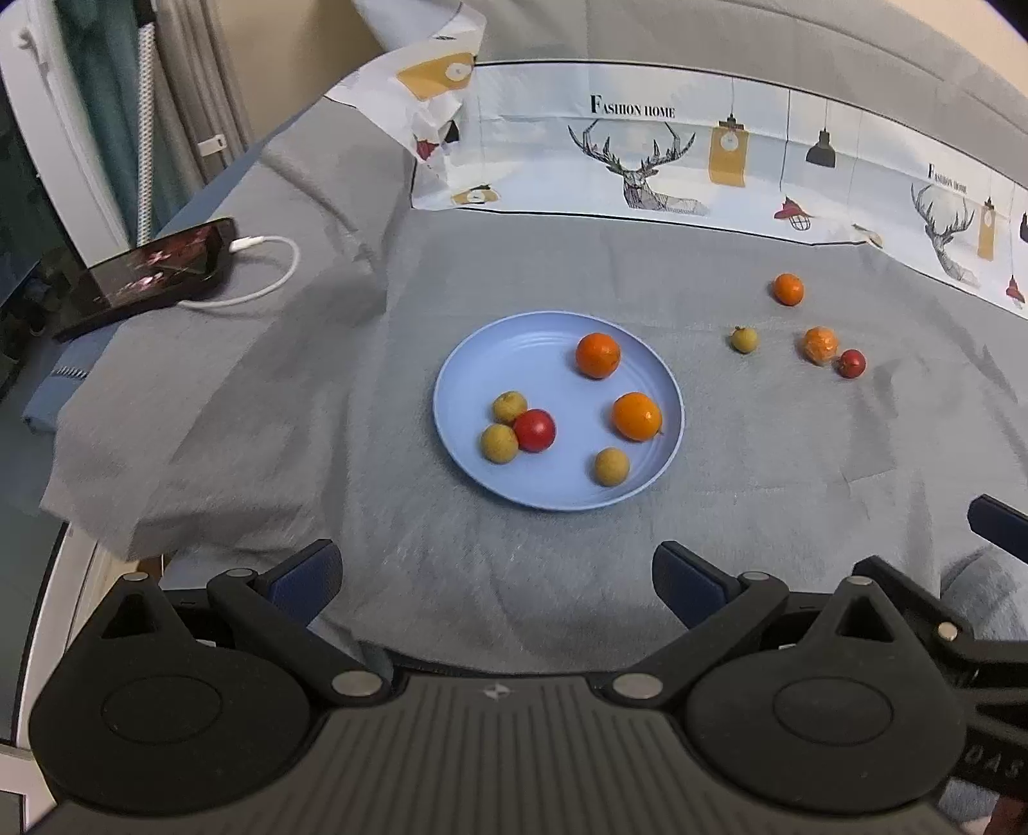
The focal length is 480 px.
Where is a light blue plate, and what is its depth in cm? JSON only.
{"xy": [463, 379], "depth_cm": 39.5}
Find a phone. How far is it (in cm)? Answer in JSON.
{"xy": [155, 270], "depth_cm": 25.5}
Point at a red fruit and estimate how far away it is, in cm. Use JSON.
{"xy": [852, 363], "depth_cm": 39.4}
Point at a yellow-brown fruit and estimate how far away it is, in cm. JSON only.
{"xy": [744, 339], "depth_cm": 42.0}
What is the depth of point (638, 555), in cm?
31.9
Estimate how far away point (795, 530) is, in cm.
31.9
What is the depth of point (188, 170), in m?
0.645
